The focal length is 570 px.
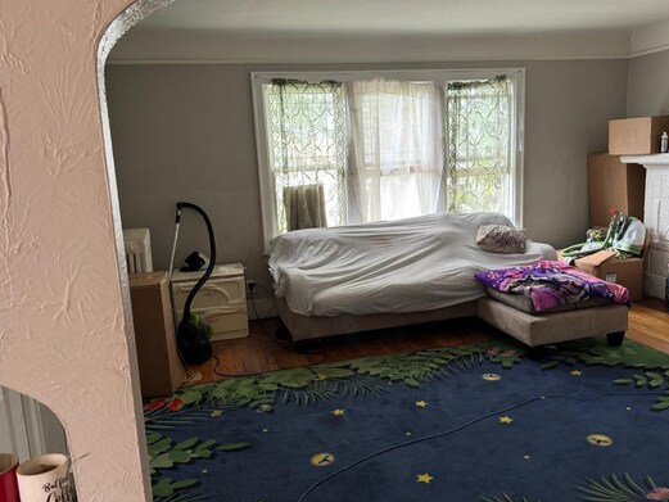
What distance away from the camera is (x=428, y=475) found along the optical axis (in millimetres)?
2458

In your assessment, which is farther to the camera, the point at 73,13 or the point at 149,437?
the point at 149,437

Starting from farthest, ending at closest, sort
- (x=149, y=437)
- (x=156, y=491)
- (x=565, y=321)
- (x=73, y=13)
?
1. (x=565, y=321)
2. (x=149, y=437)
3. (x=156, y=491)
4. (x=73, y=13)

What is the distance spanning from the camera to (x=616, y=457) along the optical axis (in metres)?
2.53

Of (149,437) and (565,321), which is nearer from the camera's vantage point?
(149,437)

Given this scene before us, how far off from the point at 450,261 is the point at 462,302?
49 centimetres

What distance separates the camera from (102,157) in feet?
3.12

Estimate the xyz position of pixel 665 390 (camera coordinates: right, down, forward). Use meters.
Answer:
(1.86, 0.79, 3.16)

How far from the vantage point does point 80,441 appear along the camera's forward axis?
3.39 ft

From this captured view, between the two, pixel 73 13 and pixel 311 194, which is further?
pixel 311 194

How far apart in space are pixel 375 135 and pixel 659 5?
2311 millimetres

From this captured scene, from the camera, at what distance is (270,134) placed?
4.75 metres

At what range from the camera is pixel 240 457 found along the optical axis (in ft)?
8.80

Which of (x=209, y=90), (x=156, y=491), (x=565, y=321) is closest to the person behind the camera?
(x=156, y=491)

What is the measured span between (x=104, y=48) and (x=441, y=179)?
4.42 meters

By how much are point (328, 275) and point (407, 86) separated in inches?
76.0

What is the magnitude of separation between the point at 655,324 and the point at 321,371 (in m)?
2.63

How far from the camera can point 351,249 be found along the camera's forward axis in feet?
15.1

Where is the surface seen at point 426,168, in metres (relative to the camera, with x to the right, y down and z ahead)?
(0.84, -0.74, 5.13)

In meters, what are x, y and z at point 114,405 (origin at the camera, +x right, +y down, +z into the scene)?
(-0.40, 0.28, 1.03)

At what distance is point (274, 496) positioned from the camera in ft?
7.77

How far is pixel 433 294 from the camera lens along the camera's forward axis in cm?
406

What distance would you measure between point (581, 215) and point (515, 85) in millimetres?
1460
